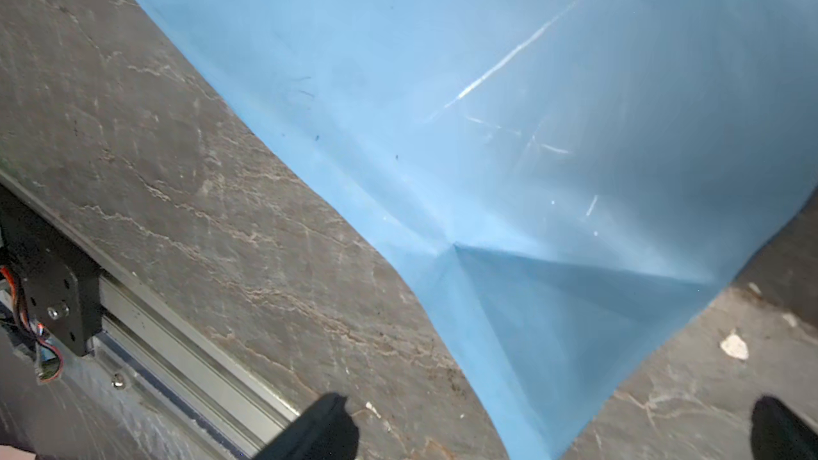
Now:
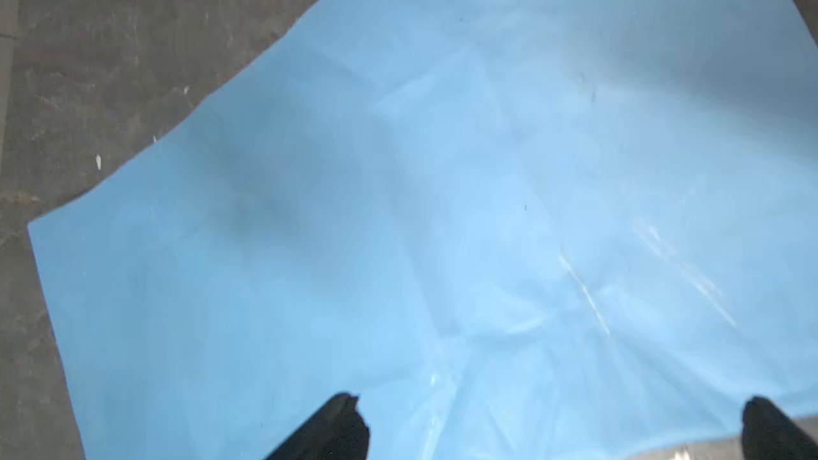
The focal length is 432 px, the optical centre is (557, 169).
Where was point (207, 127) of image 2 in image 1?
out of view
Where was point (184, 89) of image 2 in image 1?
out of view
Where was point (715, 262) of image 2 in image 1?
out of view
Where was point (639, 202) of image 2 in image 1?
out of view
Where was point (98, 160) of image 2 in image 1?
out of view
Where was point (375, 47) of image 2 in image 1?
out of view
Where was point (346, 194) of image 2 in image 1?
out of view
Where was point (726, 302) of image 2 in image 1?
out of view
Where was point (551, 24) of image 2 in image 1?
out of view
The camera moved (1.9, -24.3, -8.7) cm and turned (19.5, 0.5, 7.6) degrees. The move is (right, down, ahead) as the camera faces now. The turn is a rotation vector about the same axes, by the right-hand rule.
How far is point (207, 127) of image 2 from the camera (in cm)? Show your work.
In image 1: out of view, so can't triangulate
Estimated depth ~ 28.5 cm
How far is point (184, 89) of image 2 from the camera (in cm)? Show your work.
In image 1: out of view, so can't triangulate
Estimated depth ~ 29.4 cm
